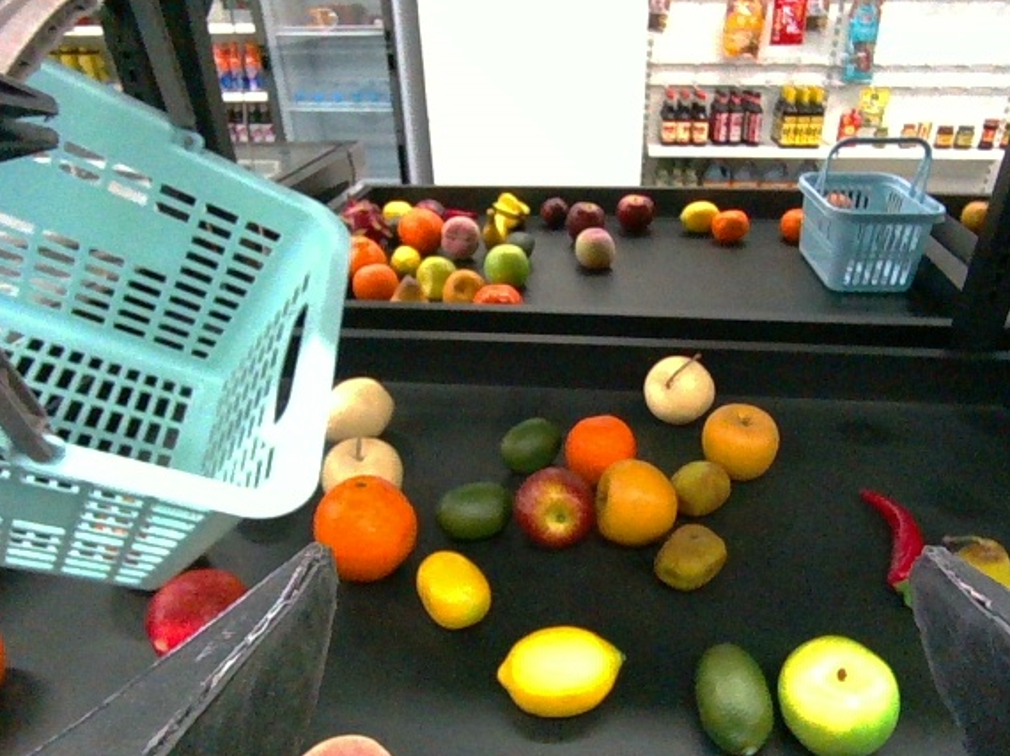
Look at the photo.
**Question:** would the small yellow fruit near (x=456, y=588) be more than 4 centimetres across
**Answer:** yep

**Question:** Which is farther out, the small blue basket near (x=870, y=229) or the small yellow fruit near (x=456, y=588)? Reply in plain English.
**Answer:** Of the small blue basket near (x=870, y=229) and the small yellow fruit near (x=456, y=588), the more remote from the camera is the small blue basket.

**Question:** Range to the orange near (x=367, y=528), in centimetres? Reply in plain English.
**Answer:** The range from the camera to the orange near (x=367, y=528) is 64.6 centimetres.

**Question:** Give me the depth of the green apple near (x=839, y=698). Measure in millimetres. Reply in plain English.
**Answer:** In camera coordinates, the green apple near (x=839, y=698) has a depth of 508 millimetres.

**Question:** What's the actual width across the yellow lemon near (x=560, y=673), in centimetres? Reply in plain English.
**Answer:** Width-wise, the yellow lemon near (x=560, y=673) comes in at 8.0 centimetres.

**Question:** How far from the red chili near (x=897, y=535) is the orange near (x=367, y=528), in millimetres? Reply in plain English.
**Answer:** The Euclidean distance from the orange near (x=367, y=528) to the red chili near (x=897, y=535) measures 533 millimetres.

